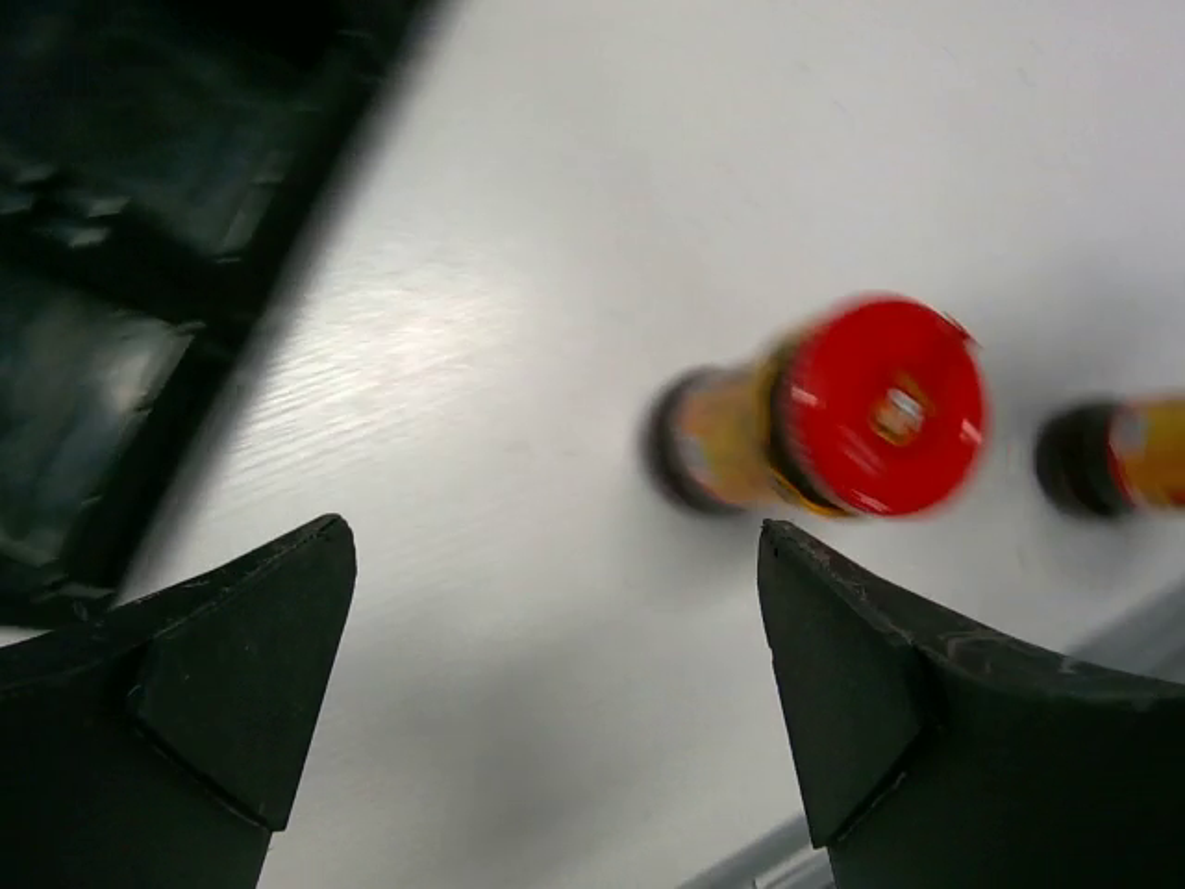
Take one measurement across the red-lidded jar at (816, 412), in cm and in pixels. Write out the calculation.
Actual size ~ 5.4 cm
Opposite edges: (816, 325), (816, 510)
Size in pixels = 510 - 325 = 185 px
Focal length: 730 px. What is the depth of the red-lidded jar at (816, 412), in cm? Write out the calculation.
Distance = focal length * actual size / size in pixels = 730 * 5.4 / 185 = 21.3 cm
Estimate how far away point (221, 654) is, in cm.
9.6
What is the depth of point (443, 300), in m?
0.311
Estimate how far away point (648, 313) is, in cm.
33.5
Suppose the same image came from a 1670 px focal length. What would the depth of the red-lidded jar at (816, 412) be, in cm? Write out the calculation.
Distance = focal length * actual size / size in pixels = 1670 * 5.4 / 185 = 48.7 cm
